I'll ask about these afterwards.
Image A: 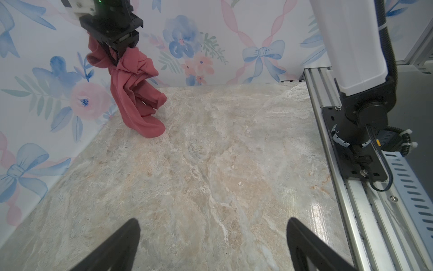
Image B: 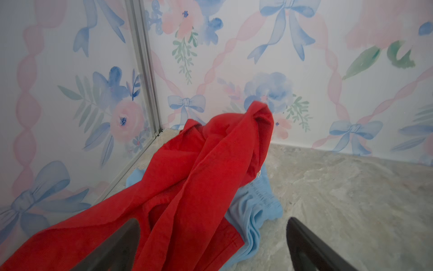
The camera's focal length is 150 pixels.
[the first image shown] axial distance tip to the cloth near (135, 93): 39.1 centimetres
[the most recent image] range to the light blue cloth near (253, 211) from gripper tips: 21.2 centimetres
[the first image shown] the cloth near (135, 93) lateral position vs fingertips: 22.1 centimetres to the left
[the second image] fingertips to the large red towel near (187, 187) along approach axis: 10.7 centimetres
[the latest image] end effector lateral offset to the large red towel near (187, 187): 3.6 centimetres to the left
